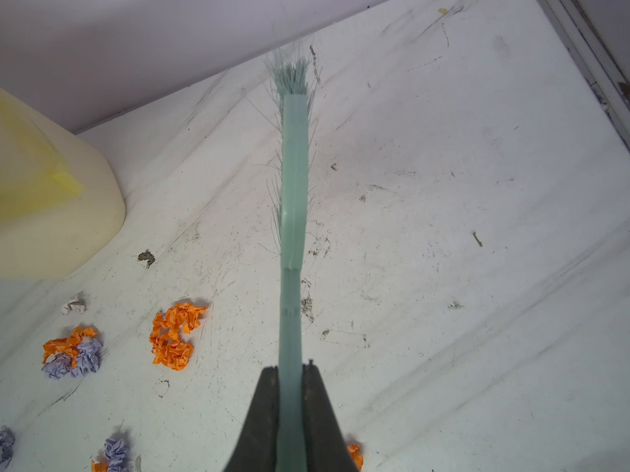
What distance is there between the yellow-lined bin at (36, 245) and the brush at (295, 163) (centimeters)? Number only.
41.1
distance from camera to the yellow-lined bin at (36, 245) (centimeters)? Number only.
30.8
Could you work out the distance between the spot at (49, 429) and the spot at (27, 285) (centimeters)? Number only.
22.6
Between the spot at (480, 421) and the spot at (264, 297), how far is it (centimeters)? Number only.
24.1
What is the depth value of the brush at (295, 163) (centimeters)? Number only.
10.1
